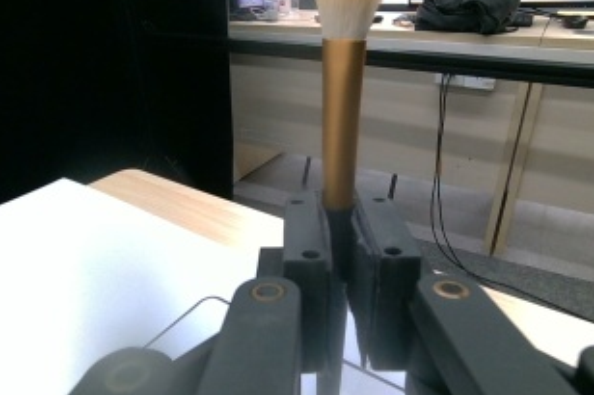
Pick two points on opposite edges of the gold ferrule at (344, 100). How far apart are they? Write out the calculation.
Actual size ~ 3.7 cm
Edge pixels: (344, 39), (344, 209)
Size in pixels = 209 - 39 = 170 px
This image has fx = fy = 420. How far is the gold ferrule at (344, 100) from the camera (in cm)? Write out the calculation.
Distance from the camera = focal length * actual size / size in pixels = 420 * 3.7 / 170 = 9.1 cm
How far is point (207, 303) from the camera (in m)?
0.355
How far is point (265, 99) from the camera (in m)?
1.705
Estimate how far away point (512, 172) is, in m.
1.317
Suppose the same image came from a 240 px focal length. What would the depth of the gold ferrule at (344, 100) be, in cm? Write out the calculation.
Distance from the camera = focal length * actual size / size in pixels = 240 * 3.7 / 170 = 5.2 cm
